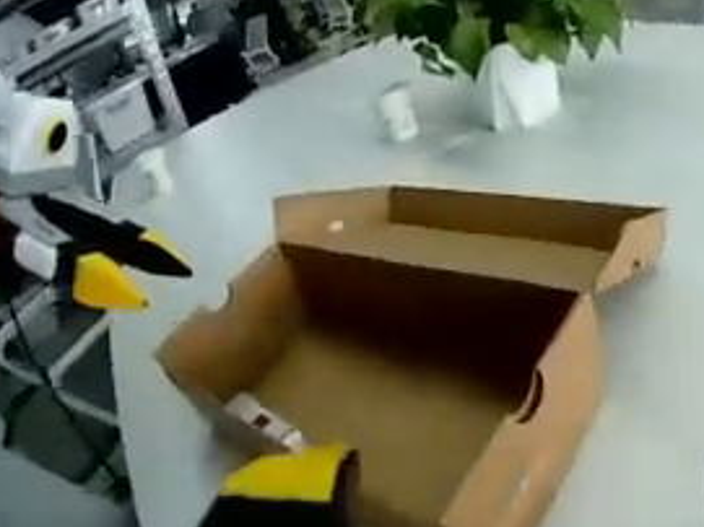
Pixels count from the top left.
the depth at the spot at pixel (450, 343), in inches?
15.6 in
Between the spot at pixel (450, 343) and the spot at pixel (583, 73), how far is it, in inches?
26.3 in
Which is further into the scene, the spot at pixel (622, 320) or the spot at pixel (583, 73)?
the spot at pixel (583, 73)
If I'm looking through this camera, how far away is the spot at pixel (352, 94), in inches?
48.5 in
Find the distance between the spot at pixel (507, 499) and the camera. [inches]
9.2 in
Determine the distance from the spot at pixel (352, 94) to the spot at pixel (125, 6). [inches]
51.8 in
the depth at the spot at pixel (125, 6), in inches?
75.2 in
